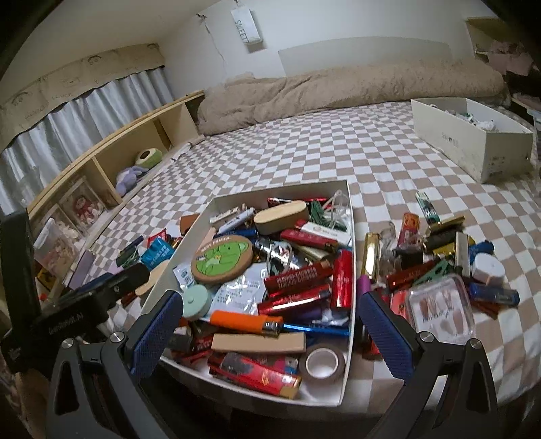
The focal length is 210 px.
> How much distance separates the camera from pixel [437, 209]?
About 10.3 inches.
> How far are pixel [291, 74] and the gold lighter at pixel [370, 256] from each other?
About 50.8 inches.
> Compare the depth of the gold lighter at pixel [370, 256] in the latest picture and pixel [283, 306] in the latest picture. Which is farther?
The gold lighter at pixel [370, 256] in the latest picture.
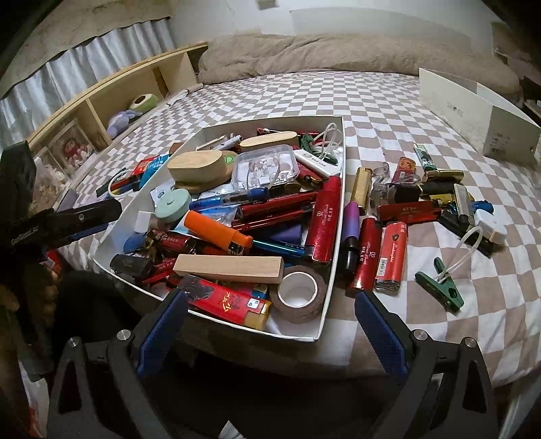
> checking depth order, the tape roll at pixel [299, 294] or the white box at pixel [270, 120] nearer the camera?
The tape roll.
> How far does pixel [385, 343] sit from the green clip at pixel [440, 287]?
About 3.8 inches.
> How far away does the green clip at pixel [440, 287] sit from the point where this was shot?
About 4.8 inches.
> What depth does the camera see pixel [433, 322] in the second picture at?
About 4.5 inches.
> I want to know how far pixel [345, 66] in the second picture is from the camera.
About 27.5 inches.
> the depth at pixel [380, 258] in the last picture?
About 6.3 inches.
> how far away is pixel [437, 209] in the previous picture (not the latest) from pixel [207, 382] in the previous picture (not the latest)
About 16.4 inches.
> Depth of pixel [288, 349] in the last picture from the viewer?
About 5.6 inches.
